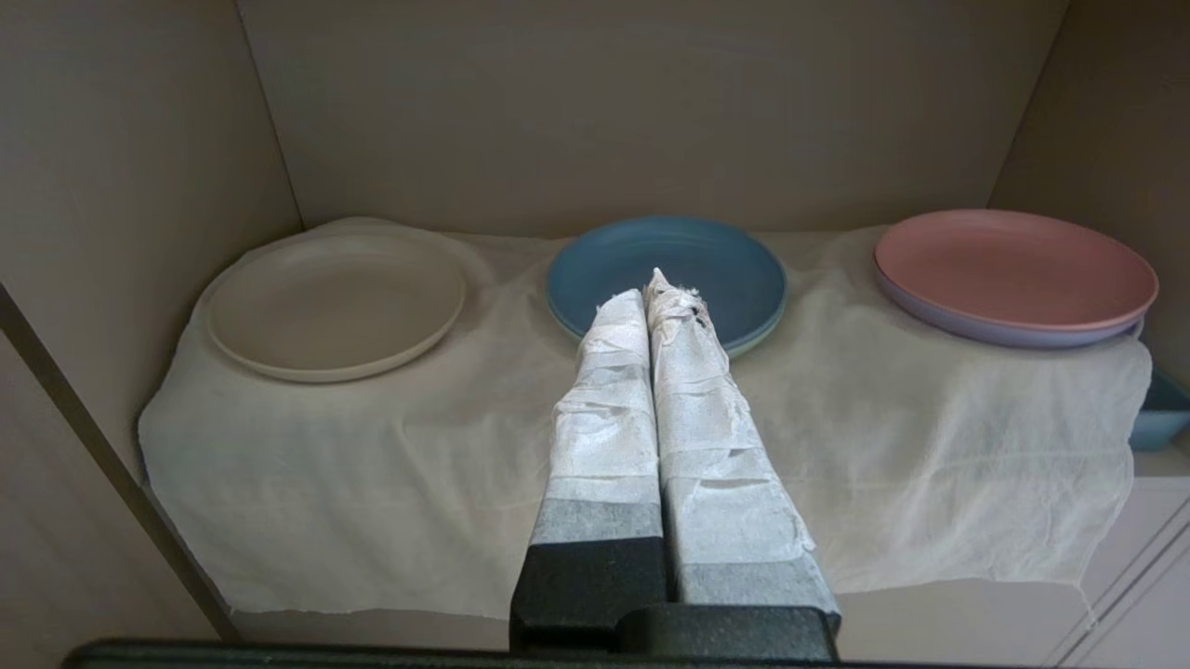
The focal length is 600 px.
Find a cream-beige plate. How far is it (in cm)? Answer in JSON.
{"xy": [337, 304], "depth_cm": 51.7}
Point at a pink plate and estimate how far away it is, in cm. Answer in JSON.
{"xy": [1015, 271], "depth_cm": 52.0}
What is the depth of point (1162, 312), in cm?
48.2
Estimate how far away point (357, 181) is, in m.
0.655
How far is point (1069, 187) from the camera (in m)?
0.568
